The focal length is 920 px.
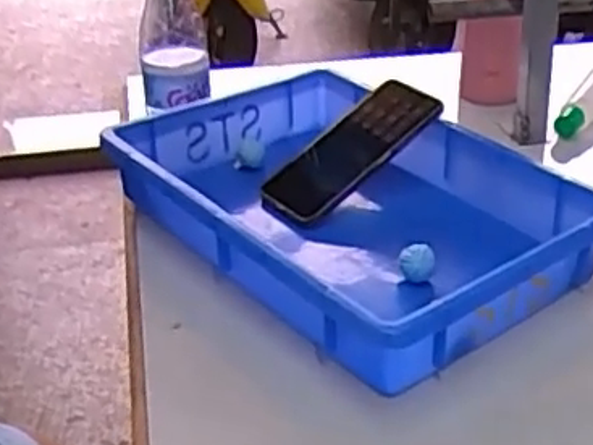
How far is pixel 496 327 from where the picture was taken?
60.6 centimetres

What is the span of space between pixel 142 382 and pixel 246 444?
3.45 inches

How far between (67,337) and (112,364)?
10.9 centimetres

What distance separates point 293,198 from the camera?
2.505 feet

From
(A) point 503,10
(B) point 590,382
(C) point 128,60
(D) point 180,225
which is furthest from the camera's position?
(C) point 128,60

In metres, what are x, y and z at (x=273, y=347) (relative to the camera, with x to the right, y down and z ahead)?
(-0.014, 0.084, 0.637)

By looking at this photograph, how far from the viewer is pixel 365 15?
280.7cm

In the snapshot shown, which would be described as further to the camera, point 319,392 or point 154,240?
point 154,240

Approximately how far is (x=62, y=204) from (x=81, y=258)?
0.267 metres

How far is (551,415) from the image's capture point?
0.577 meters

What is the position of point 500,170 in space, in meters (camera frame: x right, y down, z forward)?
(0.164, -0.041, 0.730)

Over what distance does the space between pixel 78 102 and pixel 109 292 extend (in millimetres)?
945

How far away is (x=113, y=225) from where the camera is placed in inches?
84.26

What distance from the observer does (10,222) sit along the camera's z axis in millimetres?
2172

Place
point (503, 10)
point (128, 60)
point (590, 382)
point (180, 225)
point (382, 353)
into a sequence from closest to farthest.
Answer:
1. point (382, 353)
2. point (590, 382)
3. point (180, 225)
4. point (503, 10)
5. point (128, 60)

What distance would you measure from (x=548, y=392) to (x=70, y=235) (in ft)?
5.465

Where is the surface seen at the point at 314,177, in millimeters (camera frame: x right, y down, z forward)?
(15, -37, 763)

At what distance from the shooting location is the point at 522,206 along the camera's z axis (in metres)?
0.728

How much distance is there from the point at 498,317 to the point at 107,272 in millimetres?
1454

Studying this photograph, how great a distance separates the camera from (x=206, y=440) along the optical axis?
557 mm

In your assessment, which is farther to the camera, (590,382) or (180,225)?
(180,225)

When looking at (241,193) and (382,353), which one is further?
(241,193)

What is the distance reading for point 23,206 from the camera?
2.238 meters
